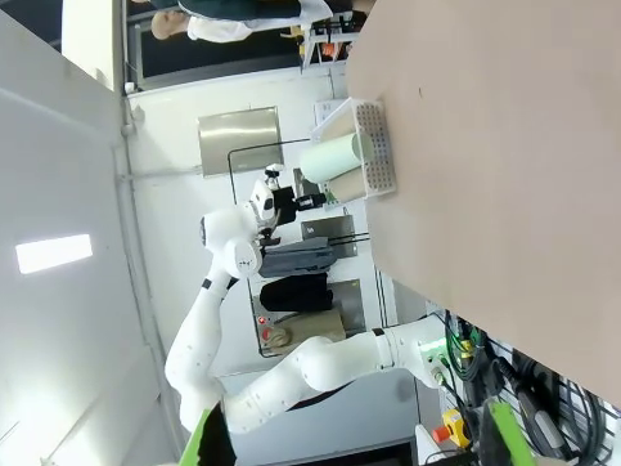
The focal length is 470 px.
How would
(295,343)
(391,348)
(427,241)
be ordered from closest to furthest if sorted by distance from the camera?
(427,241) < (391,348) < (295,343)

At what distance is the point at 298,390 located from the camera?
3.521ft

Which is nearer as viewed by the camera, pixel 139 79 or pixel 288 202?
pixel 288 202

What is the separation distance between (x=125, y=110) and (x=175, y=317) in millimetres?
2018

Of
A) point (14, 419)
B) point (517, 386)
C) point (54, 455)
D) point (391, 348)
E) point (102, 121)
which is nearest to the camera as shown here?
point (517, 386)

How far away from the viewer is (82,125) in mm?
3157

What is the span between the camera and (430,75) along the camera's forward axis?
0.660 metres

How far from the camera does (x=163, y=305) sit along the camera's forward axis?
4259 mm

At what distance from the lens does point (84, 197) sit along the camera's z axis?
124.69 inches

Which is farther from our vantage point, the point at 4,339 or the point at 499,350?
the point at 4,339

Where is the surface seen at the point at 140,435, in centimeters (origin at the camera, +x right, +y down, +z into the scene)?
(-144.9, 165.3, 347.5)

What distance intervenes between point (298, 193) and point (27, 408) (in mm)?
1946

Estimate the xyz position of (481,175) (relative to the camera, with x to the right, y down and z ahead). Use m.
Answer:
(0.208, -0.073, 0.545)

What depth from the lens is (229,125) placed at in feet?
13.931

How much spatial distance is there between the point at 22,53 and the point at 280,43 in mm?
2541

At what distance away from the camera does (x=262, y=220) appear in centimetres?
109.2

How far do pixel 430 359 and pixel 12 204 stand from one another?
2253 mm

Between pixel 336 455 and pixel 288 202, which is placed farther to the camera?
pixel 336 455

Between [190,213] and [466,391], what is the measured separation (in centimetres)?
362.6

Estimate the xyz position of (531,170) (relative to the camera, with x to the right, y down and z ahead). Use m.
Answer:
(0.219, -0.066, 0.428)

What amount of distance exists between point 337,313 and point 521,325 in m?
3.844

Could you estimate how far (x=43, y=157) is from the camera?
2.563 meters

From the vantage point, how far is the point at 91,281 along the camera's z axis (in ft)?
10.328
